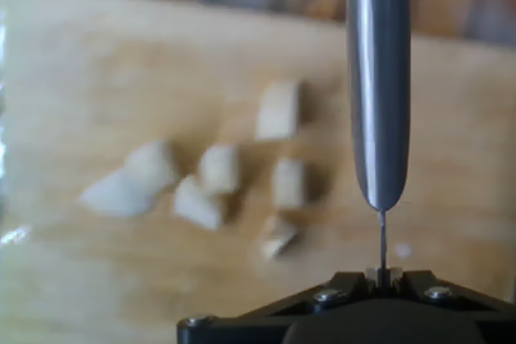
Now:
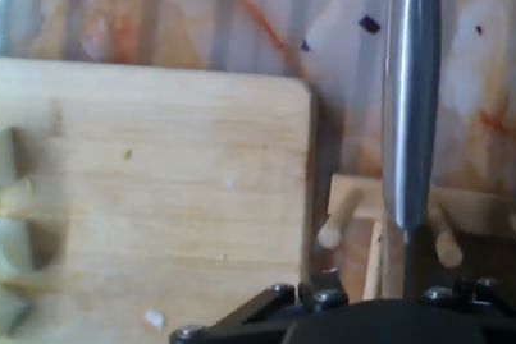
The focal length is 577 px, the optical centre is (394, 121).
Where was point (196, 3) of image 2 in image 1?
out of view
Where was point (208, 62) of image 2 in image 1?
[462, 30]
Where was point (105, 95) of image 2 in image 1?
hidden
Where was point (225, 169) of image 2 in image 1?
[479, 130]
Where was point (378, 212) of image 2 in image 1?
out of view
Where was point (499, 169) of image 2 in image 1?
out of view
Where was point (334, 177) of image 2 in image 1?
out of view
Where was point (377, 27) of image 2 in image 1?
out of view
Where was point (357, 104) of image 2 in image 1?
out of view
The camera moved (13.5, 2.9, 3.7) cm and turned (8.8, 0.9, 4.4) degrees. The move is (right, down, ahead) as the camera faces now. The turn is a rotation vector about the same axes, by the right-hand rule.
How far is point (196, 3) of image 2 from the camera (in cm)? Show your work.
Same point in image 1: out of view, so can't triangulate
Estimated depth ≈ 31.6 cm
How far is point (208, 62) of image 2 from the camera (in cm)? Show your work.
Same point in image 1: (462, 30)
Lens distortion: small
Corrected for the turn = (462, 30) rotated by (-8.8, -0.9, -4.4) degrees = (448, 115)
Disparity in x = 448 - 208 = 240 px
Pixels from centre = 448 - 394 = 54 px
Depth = (focal length · move right - pixels from centre · move ahead) / disparity = (577 · 13.5 - 54 · 3.7) / 240 = (7789.5 - 199.8) / 240 = 7589.7 / 240 = 31.6 cm
